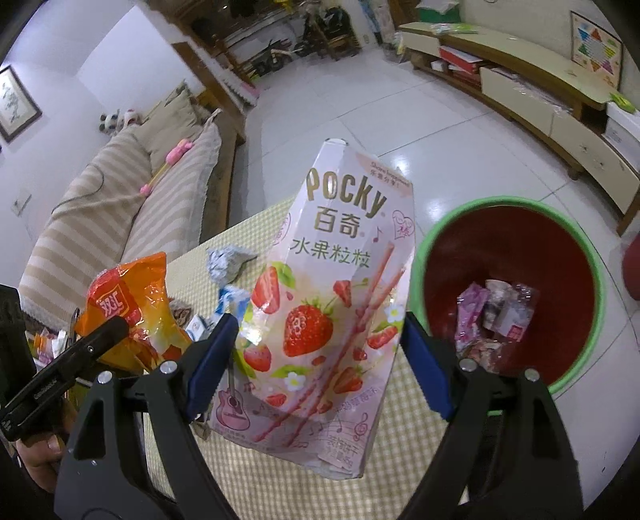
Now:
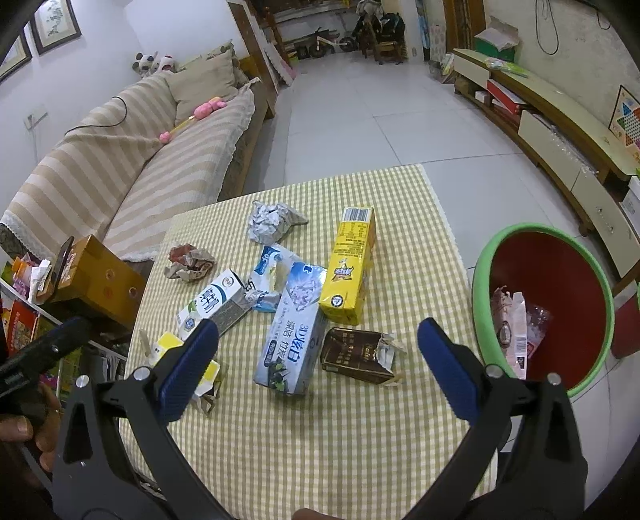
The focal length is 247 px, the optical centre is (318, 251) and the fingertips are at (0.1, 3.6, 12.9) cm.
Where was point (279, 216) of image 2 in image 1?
[226, 259]
